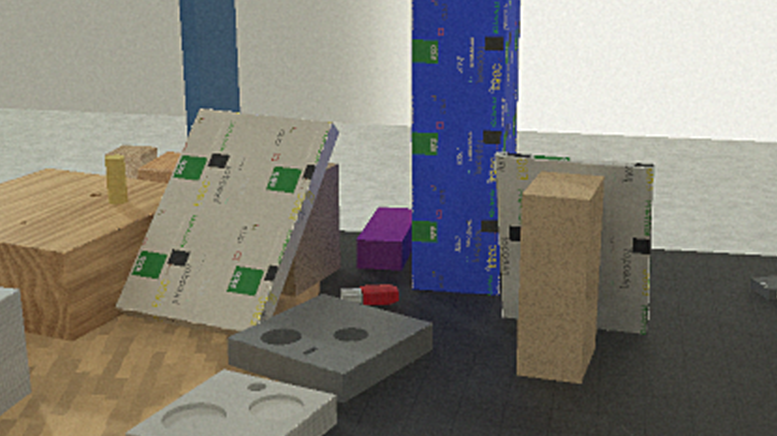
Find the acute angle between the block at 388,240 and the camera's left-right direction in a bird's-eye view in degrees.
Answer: 80
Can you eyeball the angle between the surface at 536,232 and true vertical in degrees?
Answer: 0
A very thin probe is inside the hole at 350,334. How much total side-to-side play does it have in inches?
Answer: 0.9
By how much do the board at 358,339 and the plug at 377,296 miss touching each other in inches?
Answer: 1.0
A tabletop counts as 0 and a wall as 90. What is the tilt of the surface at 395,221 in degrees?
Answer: 0
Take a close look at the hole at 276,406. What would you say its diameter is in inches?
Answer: 1.2
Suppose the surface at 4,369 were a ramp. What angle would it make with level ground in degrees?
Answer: 90
